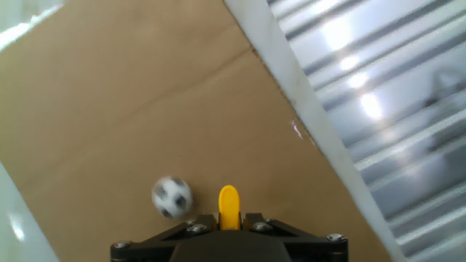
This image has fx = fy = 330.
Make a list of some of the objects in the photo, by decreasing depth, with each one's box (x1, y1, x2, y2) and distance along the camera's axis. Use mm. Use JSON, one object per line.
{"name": "brown cardboard sheet", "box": [0, 0, 390, 261], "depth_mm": 348}
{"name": "black and white ball", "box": [152, 177, 193, 218], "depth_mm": 309}

